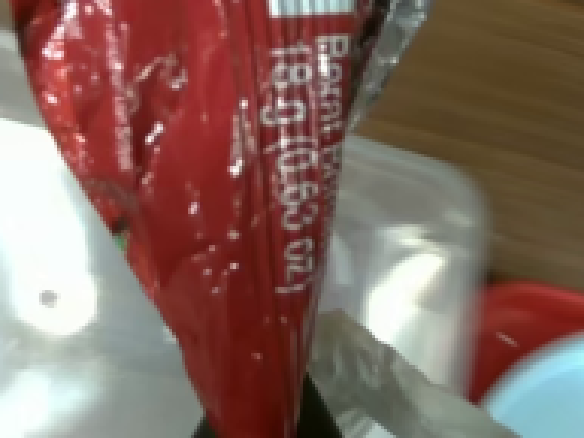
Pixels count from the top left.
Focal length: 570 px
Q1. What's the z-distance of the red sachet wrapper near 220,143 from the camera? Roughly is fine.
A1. 6 cm

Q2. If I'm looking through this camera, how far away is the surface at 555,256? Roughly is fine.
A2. 31 cm

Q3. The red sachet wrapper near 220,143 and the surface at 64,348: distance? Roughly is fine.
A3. 25 cm

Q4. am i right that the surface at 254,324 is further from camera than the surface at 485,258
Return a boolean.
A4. False

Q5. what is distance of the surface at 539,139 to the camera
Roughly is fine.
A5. 32 cm

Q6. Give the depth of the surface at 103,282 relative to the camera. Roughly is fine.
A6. 28 cm

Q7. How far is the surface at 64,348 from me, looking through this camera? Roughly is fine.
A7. 28 cm

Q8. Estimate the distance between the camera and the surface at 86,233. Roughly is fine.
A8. 28 cm

